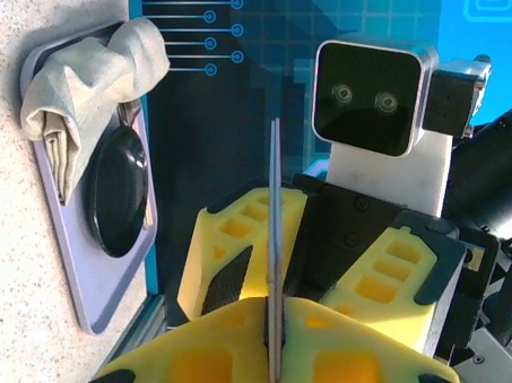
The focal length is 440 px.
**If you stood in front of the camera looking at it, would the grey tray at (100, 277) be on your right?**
yes

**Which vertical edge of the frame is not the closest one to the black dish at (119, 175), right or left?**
right

